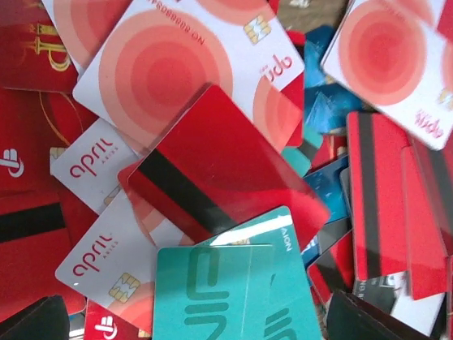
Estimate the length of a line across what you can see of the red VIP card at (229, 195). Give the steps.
Real size ≈ 5.3 cm
Endpoints: (190, 237), (273, 149)
Size in the image = √((273 − 190)² + (237 − 149)²) = 121 px
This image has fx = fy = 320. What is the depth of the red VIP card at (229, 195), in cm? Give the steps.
Distance from the camera = focal length × real size ÷ size in the image = 320 × 5.3 ÷ 121 = 14.0 cm
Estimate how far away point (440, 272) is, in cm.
18.5
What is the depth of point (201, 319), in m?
0.140
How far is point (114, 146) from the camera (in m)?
0.123
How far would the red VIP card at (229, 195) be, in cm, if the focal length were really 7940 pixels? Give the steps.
Distance from the camera = focal length × real size ÷ size in the image = 7940 × 5.3 ÷ 121 = 347.8 cm
